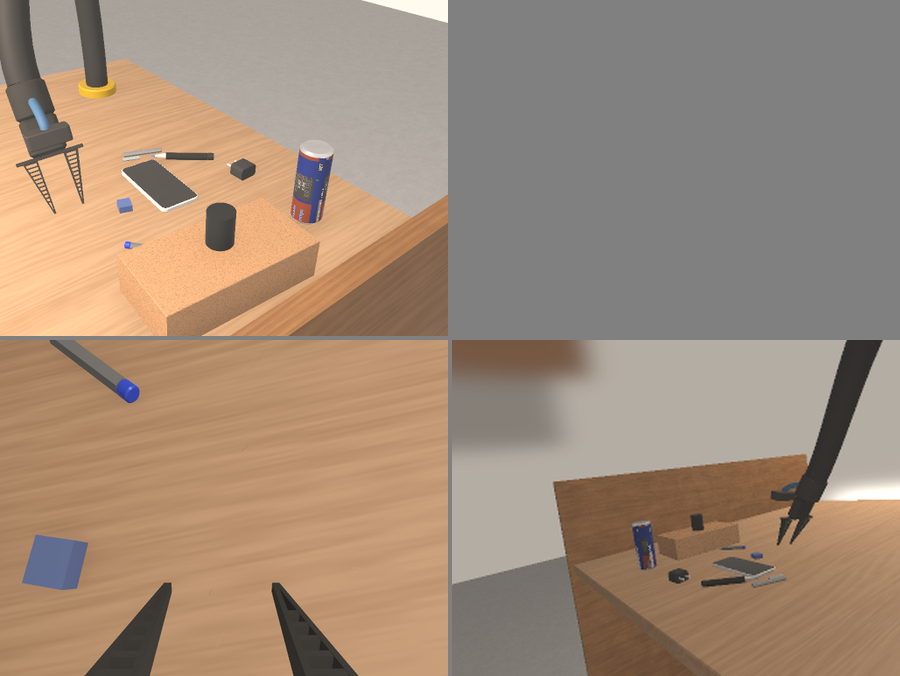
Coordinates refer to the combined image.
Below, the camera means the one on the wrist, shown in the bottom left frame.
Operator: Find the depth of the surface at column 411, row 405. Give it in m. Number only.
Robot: 0.147
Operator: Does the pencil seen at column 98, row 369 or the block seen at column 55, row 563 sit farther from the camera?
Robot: pencil
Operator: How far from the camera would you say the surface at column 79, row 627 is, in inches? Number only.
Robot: 5.5
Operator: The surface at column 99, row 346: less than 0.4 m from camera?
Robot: yes
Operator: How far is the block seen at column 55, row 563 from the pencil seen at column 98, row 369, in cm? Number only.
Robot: 11.1
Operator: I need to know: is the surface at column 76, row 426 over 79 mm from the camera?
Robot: yes
